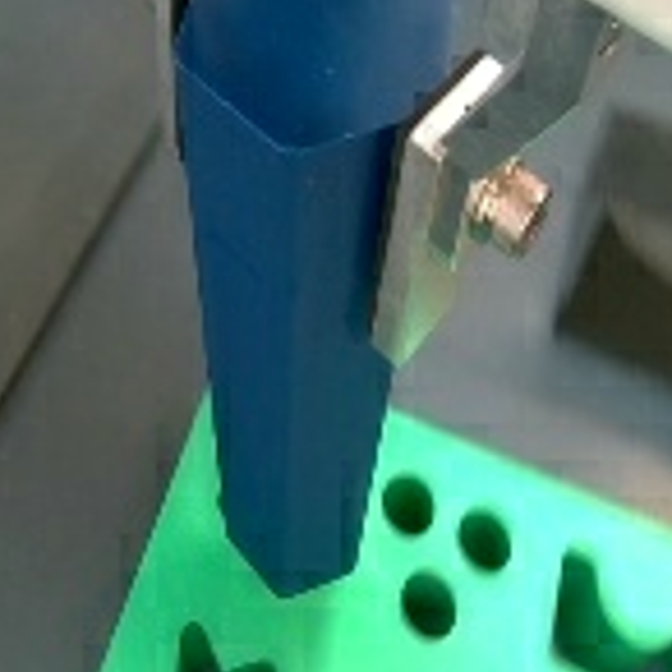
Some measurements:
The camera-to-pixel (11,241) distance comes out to 14.1 inches.
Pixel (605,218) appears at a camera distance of 13.6 inches.
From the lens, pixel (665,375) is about 15.4 inches away.
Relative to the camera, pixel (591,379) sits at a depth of 15.4 inches.
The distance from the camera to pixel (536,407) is 15.0 inches.
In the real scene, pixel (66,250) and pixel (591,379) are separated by 11.2 inches, point to point.
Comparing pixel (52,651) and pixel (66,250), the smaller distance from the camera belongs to pixel (52,651).
